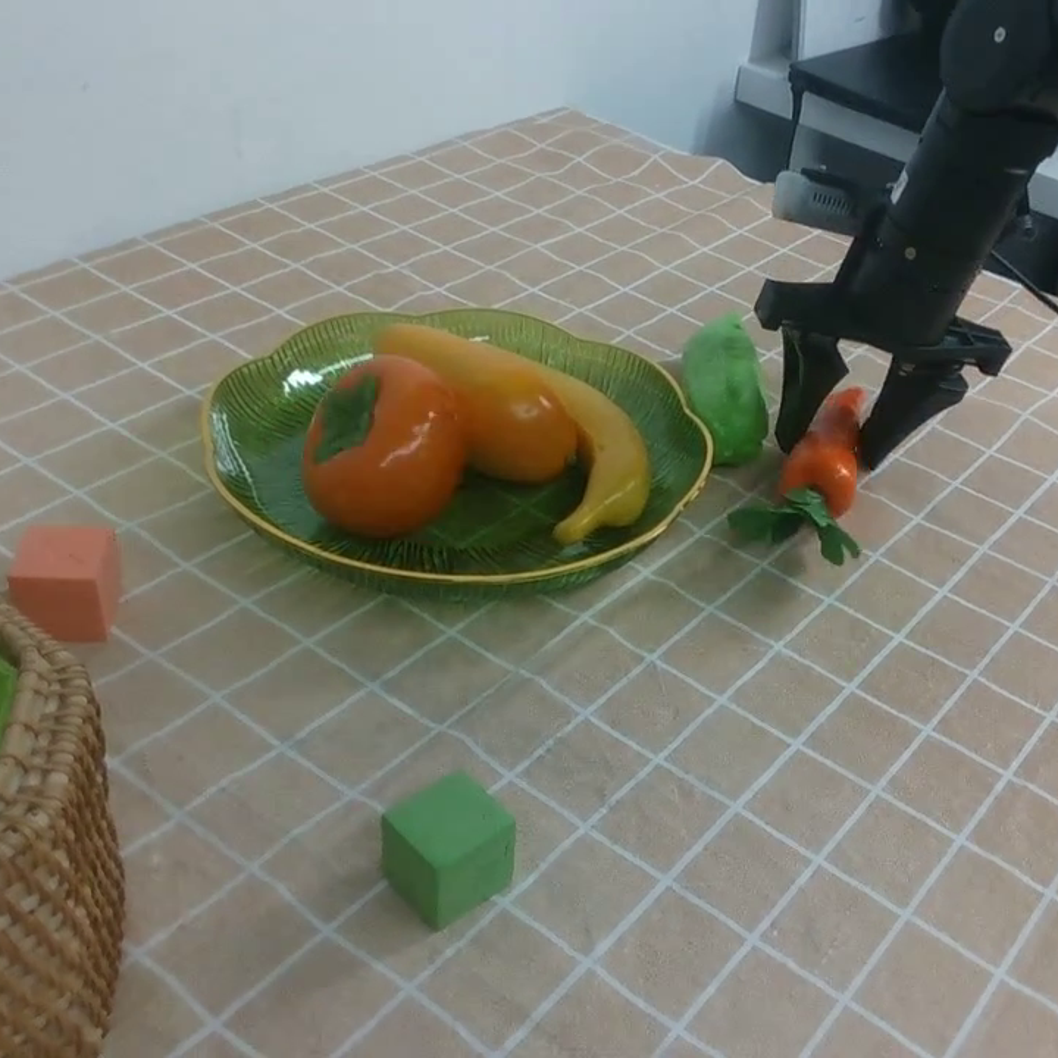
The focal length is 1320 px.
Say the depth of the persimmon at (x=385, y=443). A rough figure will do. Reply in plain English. It's about 62 cm away.
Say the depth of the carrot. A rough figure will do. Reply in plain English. It's about 70 cm away.
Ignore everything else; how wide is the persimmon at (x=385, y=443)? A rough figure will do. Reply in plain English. Around 8 cm across.
